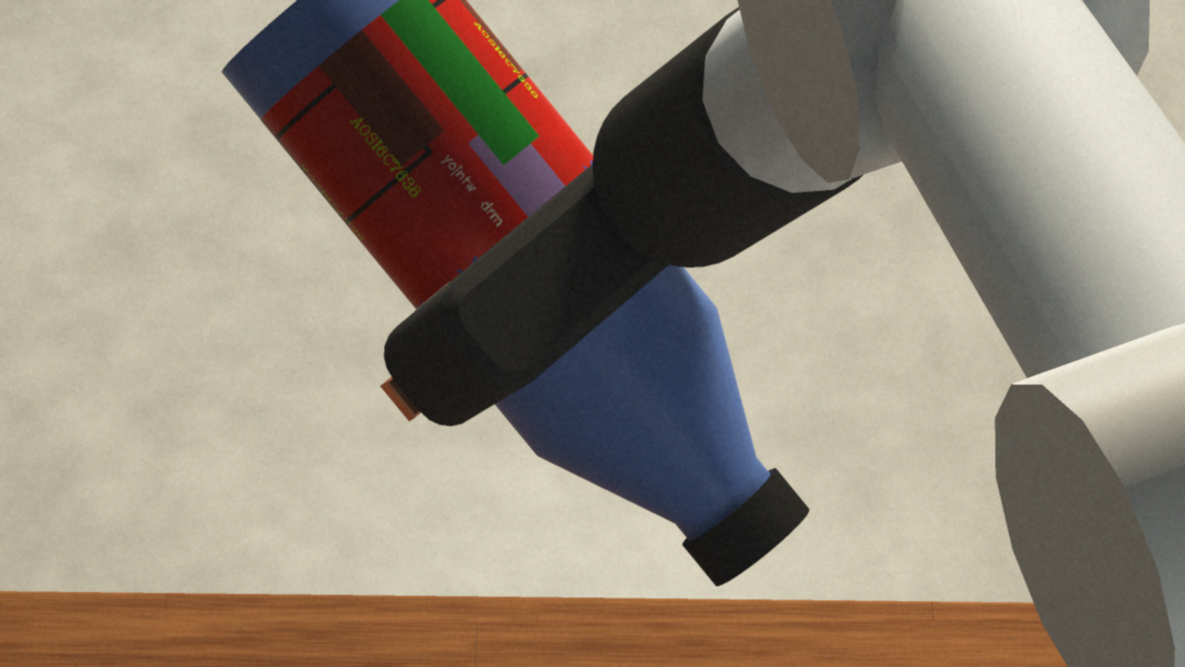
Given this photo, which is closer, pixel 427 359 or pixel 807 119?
pixel 807 119

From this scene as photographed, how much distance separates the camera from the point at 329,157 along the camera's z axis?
0.843 meters

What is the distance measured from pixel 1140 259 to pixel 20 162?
1.894m

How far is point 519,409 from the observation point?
85.1 centimetres

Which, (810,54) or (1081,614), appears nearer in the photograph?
(1081,614)

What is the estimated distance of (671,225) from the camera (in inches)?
28.93

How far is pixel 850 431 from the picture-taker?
2.221 meters

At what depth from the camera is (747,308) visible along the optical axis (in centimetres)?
228.0

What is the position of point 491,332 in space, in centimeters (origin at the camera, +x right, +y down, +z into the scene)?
(-2.1, 0.0, 74.6)

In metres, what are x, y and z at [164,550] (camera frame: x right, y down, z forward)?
(-0.263, 0.133, 2.165)

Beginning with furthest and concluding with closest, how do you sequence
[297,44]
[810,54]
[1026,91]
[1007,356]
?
[1007,356] > [297,44] > [810,54] > [1026,91]

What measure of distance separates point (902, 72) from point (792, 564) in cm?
157.8

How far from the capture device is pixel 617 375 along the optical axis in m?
0.838

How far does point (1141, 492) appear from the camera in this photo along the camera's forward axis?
47.3 cm

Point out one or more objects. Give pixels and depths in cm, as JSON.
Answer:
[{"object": "bottle", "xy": [456, 184], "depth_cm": 83.5}]

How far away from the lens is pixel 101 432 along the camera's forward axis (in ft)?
7.283

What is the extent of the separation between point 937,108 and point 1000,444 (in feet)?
0.281

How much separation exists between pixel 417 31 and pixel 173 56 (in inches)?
62.96
